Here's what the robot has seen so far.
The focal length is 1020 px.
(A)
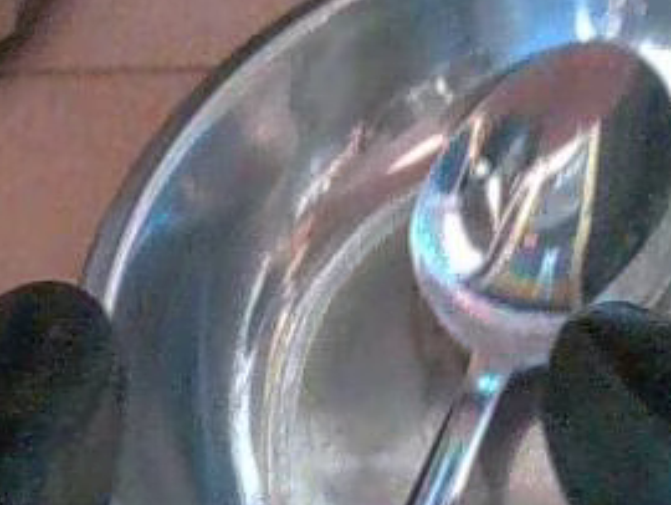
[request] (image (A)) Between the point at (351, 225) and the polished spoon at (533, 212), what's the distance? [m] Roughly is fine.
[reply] approximately 0.04 meters
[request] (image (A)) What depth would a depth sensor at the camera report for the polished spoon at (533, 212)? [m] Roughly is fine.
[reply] approximately 0.14 meters
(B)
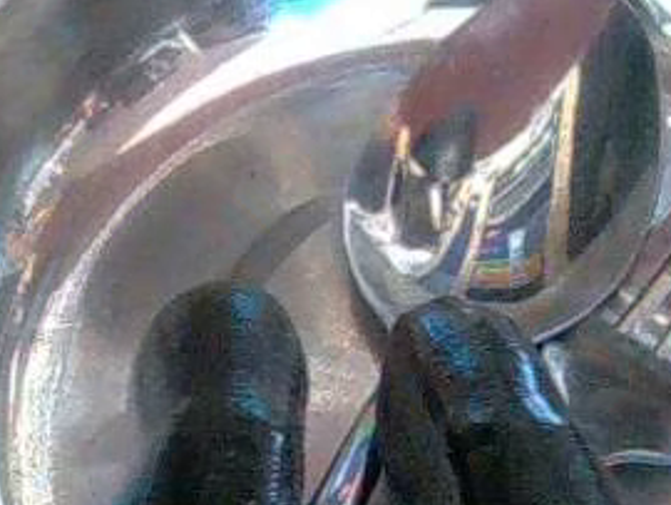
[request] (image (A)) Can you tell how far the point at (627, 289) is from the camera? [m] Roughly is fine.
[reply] approximately 0.14 meters
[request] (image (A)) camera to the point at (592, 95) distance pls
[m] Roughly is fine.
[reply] approximately 0.15 meters
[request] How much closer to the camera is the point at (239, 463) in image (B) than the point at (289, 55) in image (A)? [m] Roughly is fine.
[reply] 0.10 meters
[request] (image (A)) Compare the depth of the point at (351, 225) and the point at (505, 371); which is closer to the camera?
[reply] the point at (505, 371)
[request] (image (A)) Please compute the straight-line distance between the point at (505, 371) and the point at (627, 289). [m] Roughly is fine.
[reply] approximately 0.02 meters
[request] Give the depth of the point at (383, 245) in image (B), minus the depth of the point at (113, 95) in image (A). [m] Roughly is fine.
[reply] -0.07 meters
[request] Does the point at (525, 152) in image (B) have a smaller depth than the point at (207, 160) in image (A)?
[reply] yes
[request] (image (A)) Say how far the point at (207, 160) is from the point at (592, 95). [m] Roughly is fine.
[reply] approximately 0.06 meters
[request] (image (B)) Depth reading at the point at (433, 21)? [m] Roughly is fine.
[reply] approximately 0.17 meters
